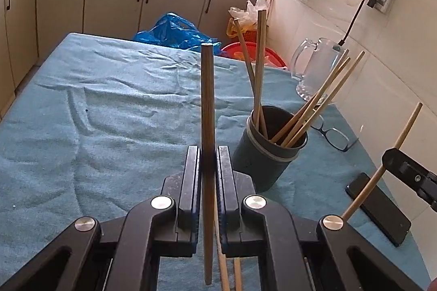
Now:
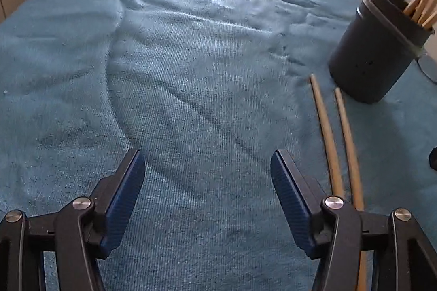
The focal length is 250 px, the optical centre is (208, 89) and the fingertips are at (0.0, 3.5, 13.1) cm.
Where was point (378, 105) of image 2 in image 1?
[269, 191]
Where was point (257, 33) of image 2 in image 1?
[174, 149]
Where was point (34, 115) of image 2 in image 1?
[37, 222]
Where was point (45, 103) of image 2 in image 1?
[42, 214]
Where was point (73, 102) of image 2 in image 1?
[60, 213]
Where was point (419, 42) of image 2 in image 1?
[288, 155]
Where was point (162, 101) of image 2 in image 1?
[112, 212]
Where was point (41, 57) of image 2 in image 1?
[30, 180]
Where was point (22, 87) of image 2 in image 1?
[24, 202]
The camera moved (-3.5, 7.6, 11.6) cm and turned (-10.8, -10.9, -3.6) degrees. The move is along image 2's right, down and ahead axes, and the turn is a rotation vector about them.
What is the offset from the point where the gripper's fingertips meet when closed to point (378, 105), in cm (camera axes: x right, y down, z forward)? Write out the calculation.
Match in image 1: (269, 191)
Lens distortion: too large to triangulate
Depth by eye ≈ 22.0 cm
Right of the camera ≈ 18.1 cm
Down from the camera ≈ 1.7 cm
Offset = (right, down, depth) - fingertips = (18.1, 1.7, 22.0) - (0.0, 3.5, 13.1) = (18.1, -1.8, 8.9) cm
Between the fingers? no
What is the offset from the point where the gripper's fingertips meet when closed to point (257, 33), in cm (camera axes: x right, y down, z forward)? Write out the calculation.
Match in image 1: (174, 149)
Lens distortion: small
Without the rotation = (174, 149) rotated by (10.8, 10.9, 3.6) degrees = (220, 100)
Shift in y = 100 - 33 = 67 px
Pixels from centre = 100 - 89 = 11 px
Depth = (focal length × move down - pixels from centre × move ahead) / shift = (250 × 7.6 - 11 × 11.6) / 67 = (1900 - 127.6) / 67 = 1772.4 / 67 = 26.5 cm
Right of the camera ≈ 5.3 cm
Down from the camera ≈ -6.1 cm
Offset = (right, down, depth) - fingertips = (5.3, -6.1, 26.5) - (0.0, 3.5, 13.1) = (5.3, -9.6, 13.4) cm
Between the fingers? no
